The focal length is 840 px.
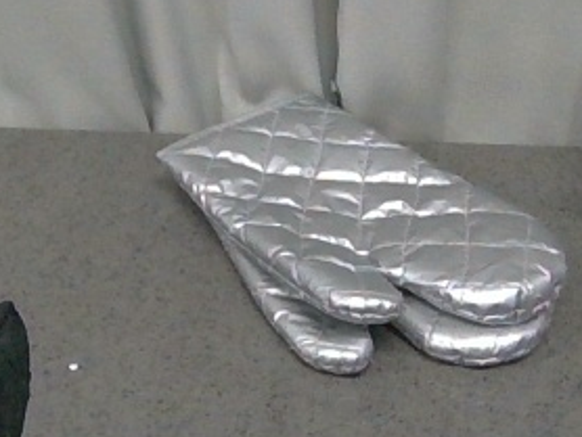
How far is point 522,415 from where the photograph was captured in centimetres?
46.0

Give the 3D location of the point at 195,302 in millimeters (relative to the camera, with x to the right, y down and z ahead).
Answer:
(-60, 52, 528)

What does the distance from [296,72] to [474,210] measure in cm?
19.2

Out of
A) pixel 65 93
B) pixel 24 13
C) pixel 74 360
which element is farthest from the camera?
pixel 65 93

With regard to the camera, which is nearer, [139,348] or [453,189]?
[139,348]

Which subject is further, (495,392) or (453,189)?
(453,189)

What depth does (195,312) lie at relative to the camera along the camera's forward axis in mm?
519

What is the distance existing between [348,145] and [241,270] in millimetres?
136

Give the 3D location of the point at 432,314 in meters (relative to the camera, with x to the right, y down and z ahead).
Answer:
(0.082, 0.056, 0.491)

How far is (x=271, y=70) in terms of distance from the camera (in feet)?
2.13

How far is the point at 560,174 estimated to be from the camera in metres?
0.66

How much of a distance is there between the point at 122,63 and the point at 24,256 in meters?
0.18

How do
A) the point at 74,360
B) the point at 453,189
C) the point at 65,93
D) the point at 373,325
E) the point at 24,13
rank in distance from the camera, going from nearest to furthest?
1. the point at 74,360
2. the point at 373,325
3. the point at 453,189
4. the point at 24,13
5. the point at 65,93

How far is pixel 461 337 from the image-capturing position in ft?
1.58

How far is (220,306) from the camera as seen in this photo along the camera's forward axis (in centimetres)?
52.5

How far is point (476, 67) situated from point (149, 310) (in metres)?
0.32

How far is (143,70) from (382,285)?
300 millimetres

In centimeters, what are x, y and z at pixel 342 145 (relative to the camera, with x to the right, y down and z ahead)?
(3.7, -5.4, 61.1)

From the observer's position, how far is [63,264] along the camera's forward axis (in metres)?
0.55

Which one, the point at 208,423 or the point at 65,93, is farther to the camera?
the point at 65,93

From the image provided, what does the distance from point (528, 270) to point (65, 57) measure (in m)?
0.39

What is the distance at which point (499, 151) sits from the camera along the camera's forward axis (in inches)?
26.83

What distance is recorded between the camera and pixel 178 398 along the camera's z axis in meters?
0.46
